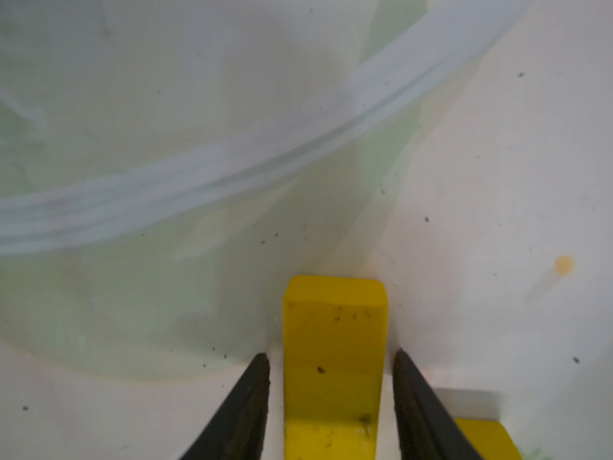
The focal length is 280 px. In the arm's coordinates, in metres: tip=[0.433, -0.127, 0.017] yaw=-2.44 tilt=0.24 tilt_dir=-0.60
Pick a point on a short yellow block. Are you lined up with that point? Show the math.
Short yellow block: at (335, 337)
Going straight down, the gripper lands at: (334, 369)
Gap right in the picture: about 0.001 m
Gap up in the picture: about 0.021 m
Picture right, in the arm's axes = (cos(yaw), sin(yaw)) = (cos(-2.44), sin(-2.44)) = (-0.764, -0.645)
Picture up, in the arm's axes = (-sin(yaw), cos(yaw)) = (0.645, -0.764)
Move = gap right * picture right + gap up * picture up = 0.001 * (-0.764, -0.645) + 0.021 * (0.645, -0.764) = (0.013, -0.017) m
Target = tip + move = (0.433, -0.127) + (0.013, -0.017) = (0.446, -0.144) m
Distance to move = sqrt(0.013^2 + (-0.017)^2) = 0.021 m
Lined up (within 0.02 m)? 0.021 >= 0.02, so no
